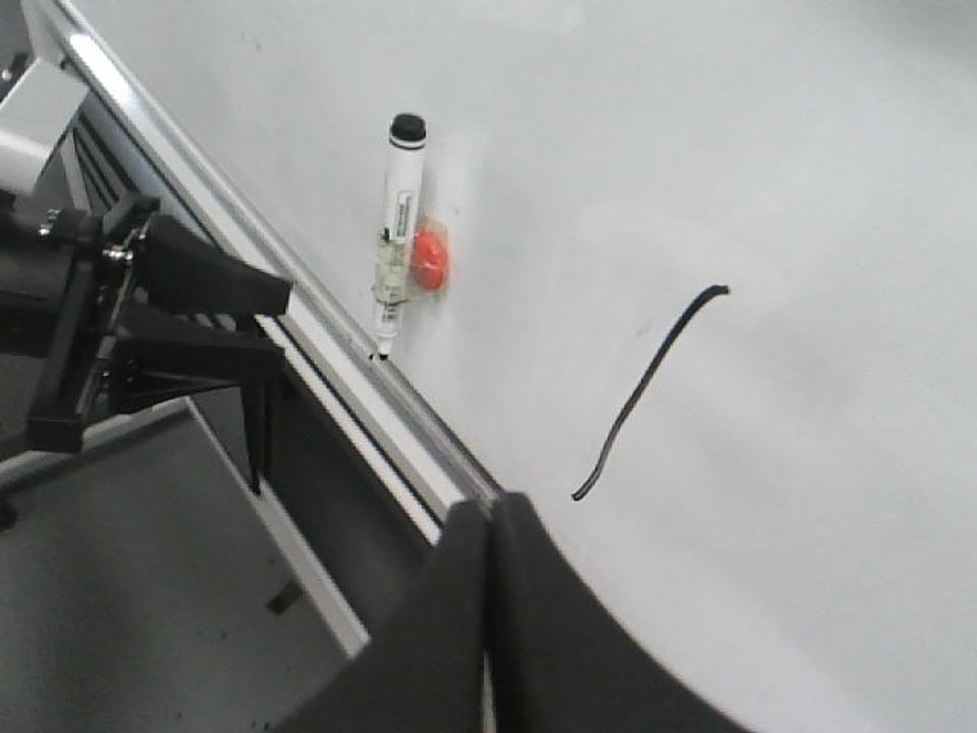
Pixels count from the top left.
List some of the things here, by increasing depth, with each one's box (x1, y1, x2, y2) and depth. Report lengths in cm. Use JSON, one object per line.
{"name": "black curved strip", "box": [571, 286, 730, 501], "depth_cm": 23.4}
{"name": "white marker", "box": [374, 113, 426, 359], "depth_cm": 29.6}
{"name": "red object", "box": [411, 231, 449, 292], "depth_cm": 34.2}

